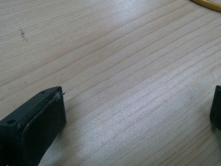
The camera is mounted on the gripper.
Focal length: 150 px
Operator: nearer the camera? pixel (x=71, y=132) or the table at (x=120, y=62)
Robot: pixel (x=71, y=132)
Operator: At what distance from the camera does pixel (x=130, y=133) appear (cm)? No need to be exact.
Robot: ~10cm
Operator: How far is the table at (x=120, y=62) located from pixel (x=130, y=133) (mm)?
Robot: ~54mm
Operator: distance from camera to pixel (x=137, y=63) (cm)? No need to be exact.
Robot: ~12cm
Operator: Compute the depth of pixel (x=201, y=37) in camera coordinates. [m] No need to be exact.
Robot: ~0.13m
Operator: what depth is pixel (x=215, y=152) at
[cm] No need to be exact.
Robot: ~9cm
